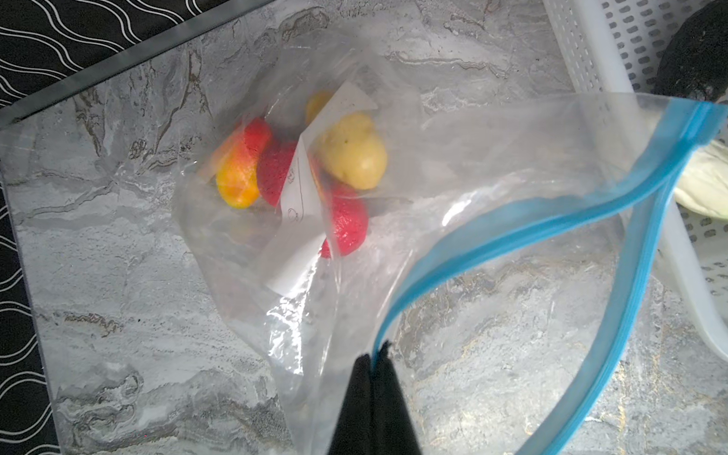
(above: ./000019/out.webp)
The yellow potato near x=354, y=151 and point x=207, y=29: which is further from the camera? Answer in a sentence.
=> In this photo, of the yellow potato near x=354, y=151 and point x=207, y=29, the more distant one is point x=207, y=29.
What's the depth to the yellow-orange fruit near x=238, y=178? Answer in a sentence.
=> In this image, the depth of the yellow-orange fruit near x=238, y=178 is roughly 291 millimeters.
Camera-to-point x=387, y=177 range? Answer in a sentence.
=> Seen from the camera, point x=387, y=177 lies at a depth of 296 millimeters.
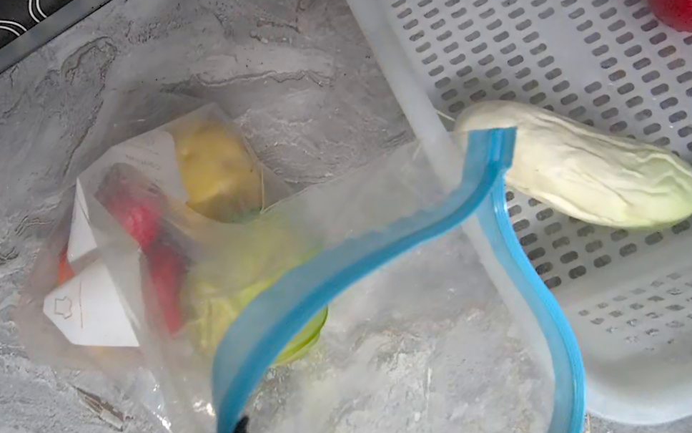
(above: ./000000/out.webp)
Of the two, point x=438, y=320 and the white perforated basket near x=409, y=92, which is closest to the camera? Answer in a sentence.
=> Between point x=438, y=320 and the white perforated basket near x=409, y=92, the lens is nearest to the white perforated basket near x=409, y=92.
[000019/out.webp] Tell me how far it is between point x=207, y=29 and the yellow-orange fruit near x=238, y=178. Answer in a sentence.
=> As the crow flies, point x=207, y=29 to the yellow-orange fruit near x=238, y=178 is 185 millimeters.
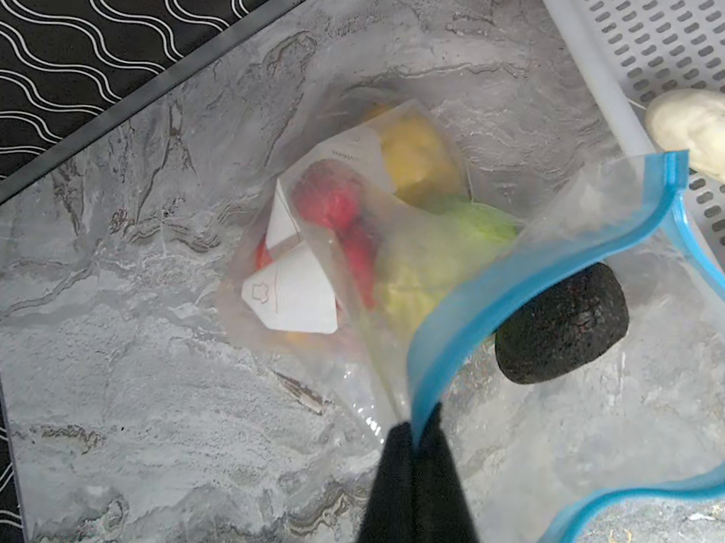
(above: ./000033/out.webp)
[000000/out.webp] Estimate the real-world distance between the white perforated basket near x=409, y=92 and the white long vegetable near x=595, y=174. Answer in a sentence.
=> The segment joining the white perforated basket near x=409, y=92 and the white long vegetable near x=595, y=174 has a length of 119 millimeters.
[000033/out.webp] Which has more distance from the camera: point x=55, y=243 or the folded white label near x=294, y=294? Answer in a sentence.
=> Between the folded white label near x=294, y=294 and point x=55, y=243, the one lying at greater depth is point x=55, y=243.
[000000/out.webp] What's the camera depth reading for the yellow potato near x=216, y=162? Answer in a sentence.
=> The yellow potato near x=216, y=162 sits 314 millimeters from the camera.
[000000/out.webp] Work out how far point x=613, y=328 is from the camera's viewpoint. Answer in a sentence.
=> Relative to the camera, point x=613, y=328 sits at a depth of 308 millimeters.
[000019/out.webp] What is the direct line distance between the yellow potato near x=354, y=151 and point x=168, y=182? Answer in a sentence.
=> The yellow potato near x=354, y=151 and point x=168, y=182 sit about 209 millimeters from each other.
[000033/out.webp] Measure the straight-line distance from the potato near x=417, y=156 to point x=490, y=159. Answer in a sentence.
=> A straight line from the potato near x=417, y=156 to point x=490, y=159 would be 67 millimeters long.
